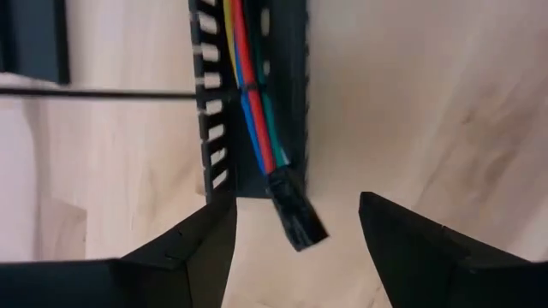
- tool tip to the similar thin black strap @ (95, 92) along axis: 10.4 centimetres
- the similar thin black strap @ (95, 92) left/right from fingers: 14.1 centimetres to the left
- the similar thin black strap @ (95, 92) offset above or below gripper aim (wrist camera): 3.1 centimetres up
